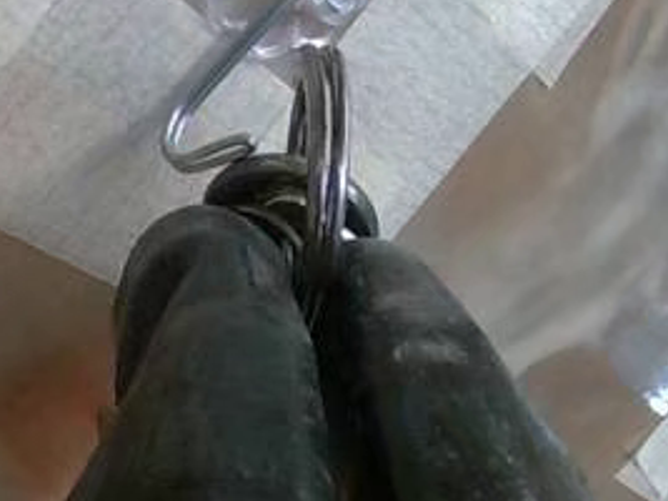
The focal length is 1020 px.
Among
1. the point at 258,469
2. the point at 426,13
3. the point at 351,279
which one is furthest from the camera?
the point at 426,13

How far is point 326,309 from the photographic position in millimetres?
89

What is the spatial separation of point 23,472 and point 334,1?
7.6 cm

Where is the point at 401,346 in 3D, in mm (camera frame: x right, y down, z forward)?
(4, 7, 72)

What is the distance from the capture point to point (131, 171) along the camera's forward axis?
0.391 ft

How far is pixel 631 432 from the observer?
9.10 inches

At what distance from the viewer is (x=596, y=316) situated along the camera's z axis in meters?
0.197

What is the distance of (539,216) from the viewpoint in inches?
6.68

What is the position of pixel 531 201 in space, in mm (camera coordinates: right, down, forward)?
(31, -8, 166)

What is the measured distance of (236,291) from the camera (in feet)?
0.247

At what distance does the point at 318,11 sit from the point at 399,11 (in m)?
0.012

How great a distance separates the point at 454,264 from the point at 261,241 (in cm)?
7.8

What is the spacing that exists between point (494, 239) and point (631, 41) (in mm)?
37

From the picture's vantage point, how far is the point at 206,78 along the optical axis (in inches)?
4.61

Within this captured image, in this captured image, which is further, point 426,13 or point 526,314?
point 526,314

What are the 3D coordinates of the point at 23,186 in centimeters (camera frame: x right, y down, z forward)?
(-3.6, -0.7, 11.2)

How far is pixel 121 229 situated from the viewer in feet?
0.403

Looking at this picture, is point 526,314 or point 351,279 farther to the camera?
point 526,314

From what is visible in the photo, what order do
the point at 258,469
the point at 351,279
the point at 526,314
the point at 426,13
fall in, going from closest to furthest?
1. the point at 258,469
2. the point at 351,279
3. the point at 426,13
4. the point at 526,314

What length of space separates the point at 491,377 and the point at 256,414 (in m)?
0.018

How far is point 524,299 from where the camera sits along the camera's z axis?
0.593 ft
